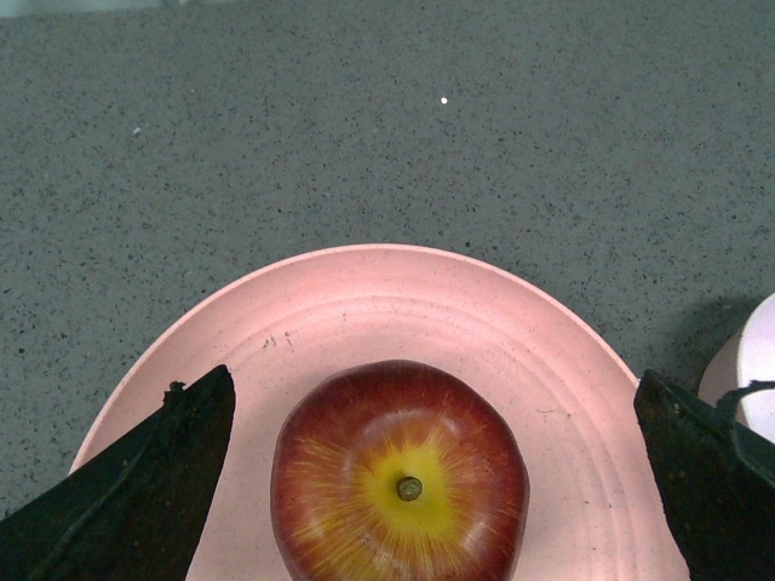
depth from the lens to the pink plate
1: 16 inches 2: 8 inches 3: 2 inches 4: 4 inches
2
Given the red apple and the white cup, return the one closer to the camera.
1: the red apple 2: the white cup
1
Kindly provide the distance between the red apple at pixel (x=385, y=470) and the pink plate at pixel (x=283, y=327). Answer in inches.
4 inches.
